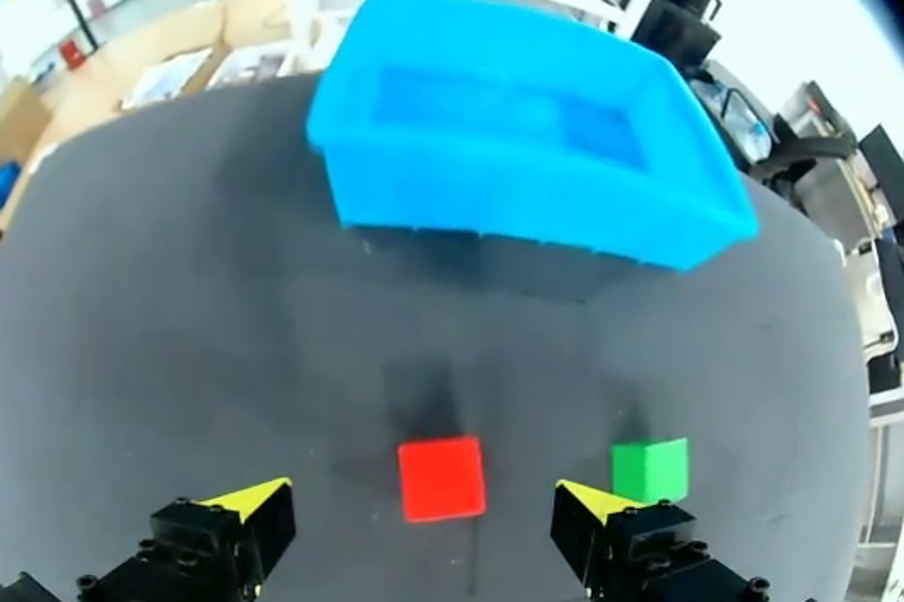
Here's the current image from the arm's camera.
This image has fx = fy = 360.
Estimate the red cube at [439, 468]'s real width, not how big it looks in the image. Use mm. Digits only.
30
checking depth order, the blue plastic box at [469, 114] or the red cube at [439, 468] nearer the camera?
red cube
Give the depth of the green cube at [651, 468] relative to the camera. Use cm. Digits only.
13.3
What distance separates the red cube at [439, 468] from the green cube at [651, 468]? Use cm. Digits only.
9.9
